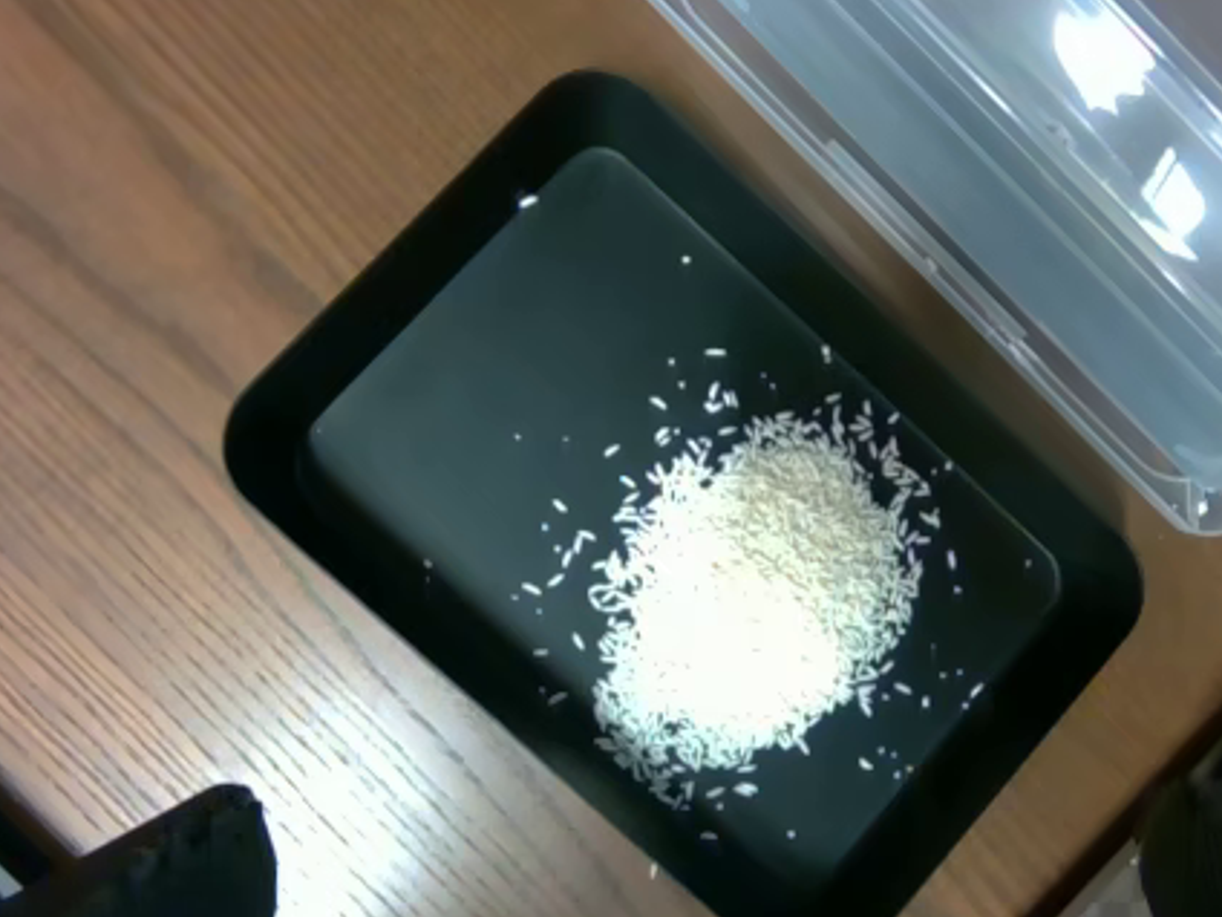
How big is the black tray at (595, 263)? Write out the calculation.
Physical span ≈ 28.6 cm
Opposite edges: (393, 246), (995, 788)
Span in the image = √((995 − 393)² + (788 − 246)²) = 810 px
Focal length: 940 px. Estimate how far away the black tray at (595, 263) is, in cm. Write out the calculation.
Distance = focal length × physical span / span in the image = 940 × 28.6 / 810 = 33.2 cm
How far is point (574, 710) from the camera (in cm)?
34.0
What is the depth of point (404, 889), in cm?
33.3
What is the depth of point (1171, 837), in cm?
9.2
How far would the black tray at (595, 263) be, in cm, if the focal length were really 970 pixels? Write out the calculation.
Distance = focal length × physical span / span in the image = 970 × 28.6 / 810 = 34.2 cm
